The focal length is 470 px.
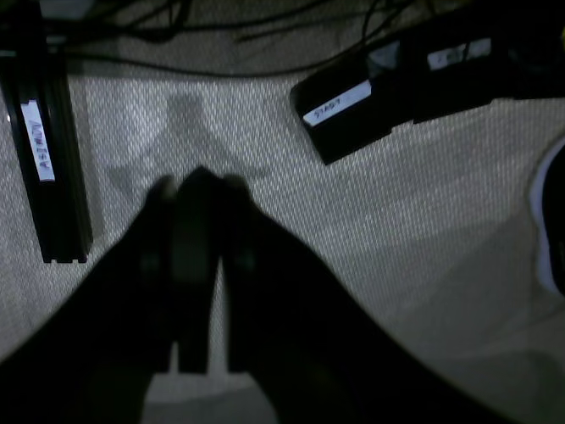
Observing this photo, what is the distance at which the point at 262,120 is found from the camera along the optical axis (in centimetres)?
45.7

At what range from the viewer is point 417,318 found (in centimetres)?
61.6

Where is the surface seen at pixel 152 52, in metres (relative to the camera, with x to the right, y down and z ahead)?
(-0.117, -0.142, 0.412)

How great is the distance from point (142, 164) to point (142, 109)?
0.056 metres

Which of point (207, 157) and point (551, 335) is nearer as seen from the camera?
point (207, 157)

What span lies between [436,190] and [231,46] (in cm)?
26.6

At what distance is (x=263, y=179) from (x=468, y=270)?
28.6 cm

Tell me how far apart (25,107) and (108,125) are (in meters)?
0.073

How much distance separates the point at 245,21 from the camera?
16.33 inches

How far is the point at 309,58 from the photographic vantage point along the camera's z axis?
441 mm

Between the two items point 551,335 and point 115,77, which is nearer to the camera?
point 115,77

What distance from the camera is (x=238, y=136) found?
18.18 inches

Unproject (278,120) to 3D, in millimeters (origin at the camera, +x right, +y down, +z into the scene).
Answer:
(-6, -88, 460)

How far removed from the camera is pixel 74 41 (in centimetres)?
39.4

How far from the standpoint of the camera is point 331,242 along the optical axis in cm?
53.6

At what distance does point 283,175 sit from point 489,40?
0.219m

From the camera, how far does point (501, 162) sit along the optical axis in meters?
0.519

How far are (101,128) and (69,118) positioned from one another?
3.0 centimetres

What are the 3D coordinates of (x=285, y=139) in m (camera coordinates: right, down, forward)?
(0.001, -0.072, 0.470)

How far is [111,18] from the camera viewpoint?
391mm

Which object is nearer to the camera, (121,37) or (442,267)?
(121,37)
